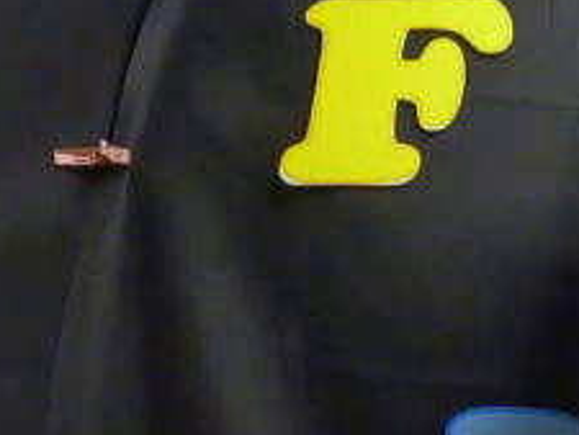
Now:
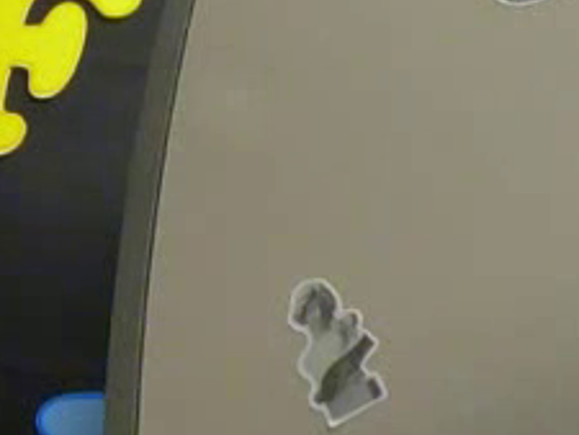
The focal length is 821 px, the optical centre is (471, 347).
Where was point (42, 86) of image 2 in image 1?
[430, 118]
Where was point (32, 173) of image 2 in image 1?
[430, 202]
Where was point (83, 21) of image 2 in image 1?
[460, 57]
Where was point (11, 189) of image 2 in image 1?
[410, 216]
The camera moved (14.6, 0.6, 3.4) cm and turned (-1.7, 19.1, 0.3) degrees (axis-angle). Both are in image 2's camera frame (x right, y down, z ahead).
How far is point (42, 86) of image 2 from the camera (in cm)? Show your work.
In image 1: (430, 118)
Lens distortion: too large to triangulate
Depth by eye ≈ 76.8 cm
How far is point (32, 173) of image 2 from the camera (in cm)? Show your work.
In image 1: (430, 202)
Lens distortion: too large to triangulate
Depth by eye ≈ 75.8 cm
